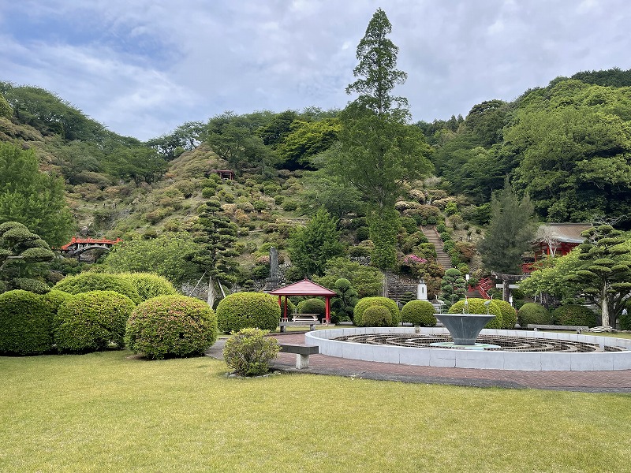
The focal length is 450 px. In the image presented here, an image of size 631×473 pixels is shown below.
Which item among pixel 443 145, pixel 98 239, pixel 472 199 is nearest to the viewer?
pixel 98 239

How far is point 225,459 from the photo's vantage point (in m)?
4.24

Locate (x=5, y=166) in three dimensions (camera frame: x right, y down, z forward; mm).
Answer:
(-20230, -4561, 29547)

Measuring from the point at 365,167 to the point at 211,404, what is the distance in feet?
89.4

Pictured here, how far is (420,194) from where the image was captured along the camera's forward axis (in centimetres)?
5150

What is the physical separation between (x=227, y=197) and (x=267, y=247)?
13.6 meters

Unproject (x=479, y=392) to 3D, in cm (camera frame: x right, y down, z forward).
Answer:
(249, 238, 687)

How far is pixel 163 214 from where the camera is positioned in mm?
48031

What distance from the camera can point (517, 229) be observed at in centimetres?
3359

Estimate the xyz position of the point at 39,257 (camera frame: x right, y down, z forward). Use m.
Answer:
(-6.56, 0.50, 10.77)

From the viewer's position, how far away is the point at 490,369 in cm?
944

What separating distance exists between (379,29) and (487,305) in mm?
21964

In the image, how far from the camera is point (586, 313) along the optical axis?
2250 cm

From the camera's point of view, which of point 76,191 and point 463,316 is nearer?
point 463,316

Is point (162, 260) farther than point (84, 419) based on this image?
Yes

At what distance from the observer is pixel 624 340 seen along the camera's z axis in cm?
1288

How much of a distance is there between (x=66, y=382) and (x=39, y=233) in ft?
75.2

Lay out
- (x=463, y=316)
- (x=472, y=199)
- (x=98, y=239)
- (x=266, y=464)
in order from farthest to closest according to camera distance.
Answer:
(x=472, y=199), (x=98, y=239), (x=463, y=316), (x=266, y=464)

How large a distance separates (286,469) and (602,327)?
2176cm

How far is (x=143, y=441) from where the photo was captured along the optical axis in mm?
4754

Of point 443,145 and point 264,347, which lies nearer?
point 264,347

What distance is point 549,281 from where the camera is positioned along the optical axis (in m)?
23.3

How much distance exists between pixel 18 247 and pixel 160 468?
9.52 metres
